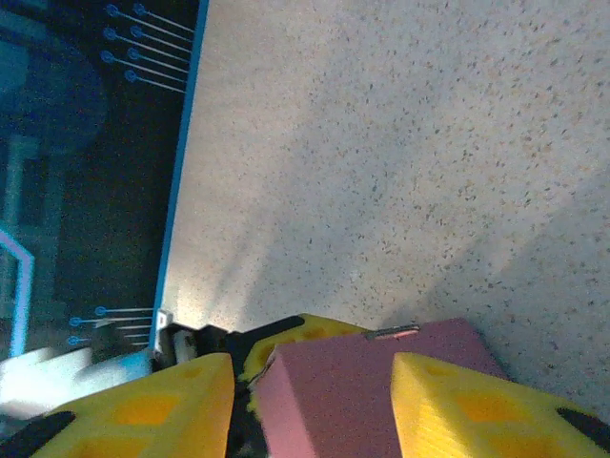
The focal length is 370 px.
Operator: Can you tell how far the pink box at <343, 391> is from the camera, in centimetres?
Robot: 13.9 centimetres.
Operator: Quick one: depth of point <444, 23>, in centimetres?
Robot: 24.9 centimetres.
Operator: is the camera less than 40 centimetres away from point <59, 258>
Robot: No.
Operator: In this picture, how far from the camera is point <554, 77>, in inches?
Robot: 7.6 inches.
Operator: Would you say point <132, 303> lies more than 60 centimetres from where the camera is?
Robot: Yes.
